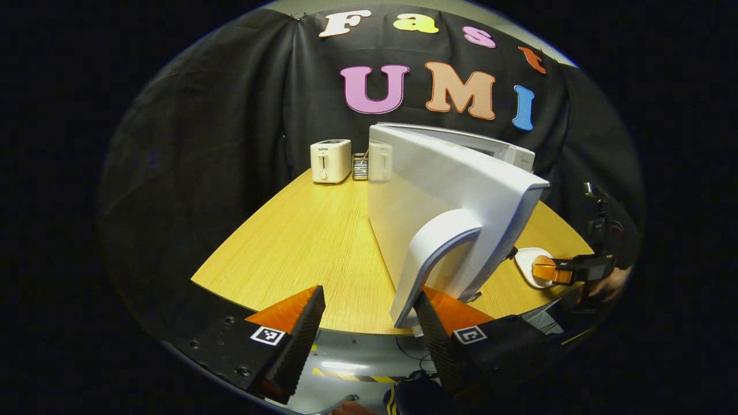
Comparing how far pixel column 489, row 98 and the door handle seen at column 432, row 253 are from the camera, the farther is pixel column 489, row 98.
